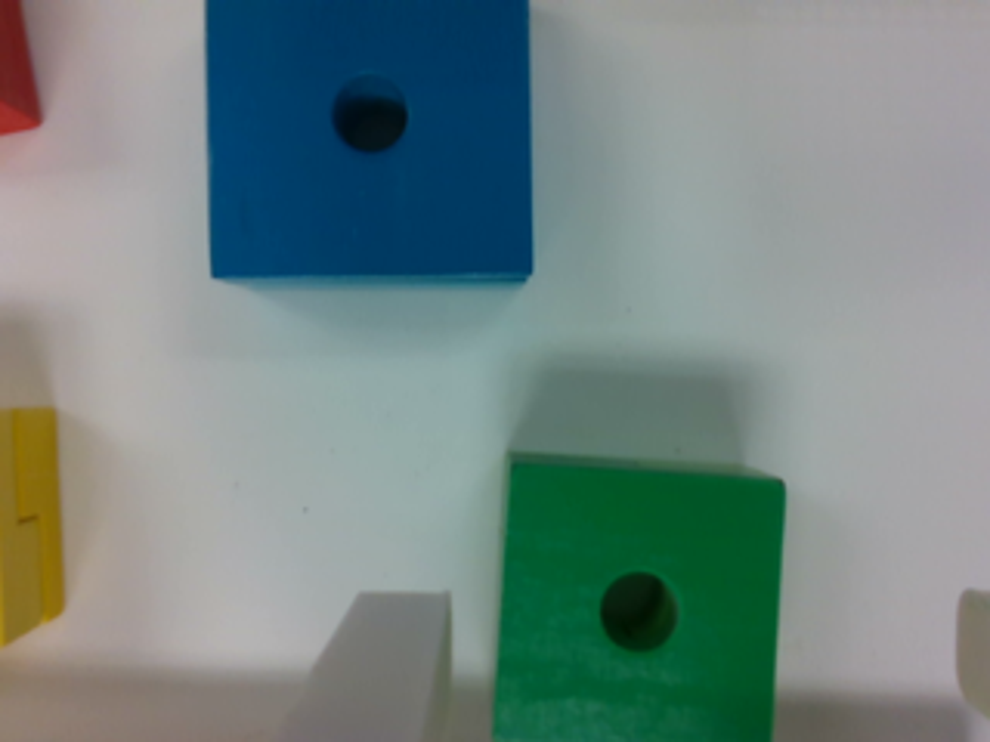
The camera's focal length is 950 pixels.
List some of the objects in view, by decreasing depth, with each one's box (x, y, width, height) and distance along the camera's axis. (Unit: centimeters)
1. green wooden block: [495, 458, 291, 284], 22.2 cm
2. red block: [0, 0, 40, 136], 21.8 cm
3. yellow block: [0, 408, 65, 238], 21.4 cm
4. blue wooden block: [207, 0, 325, 281], 21.1 cm

